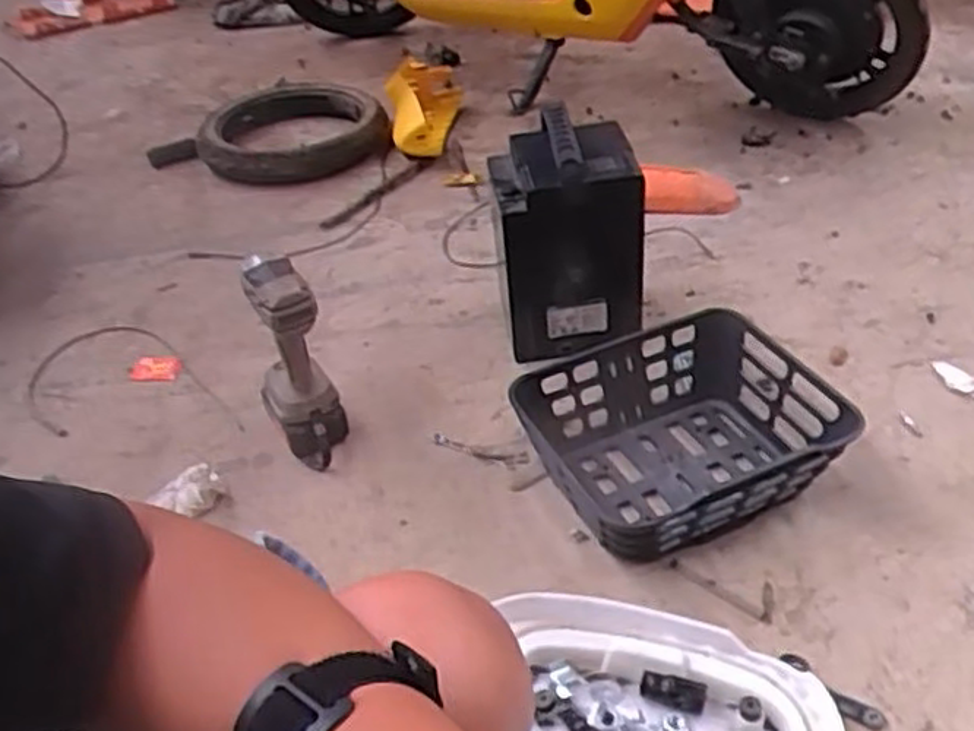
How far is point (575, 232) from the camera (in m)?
1.149
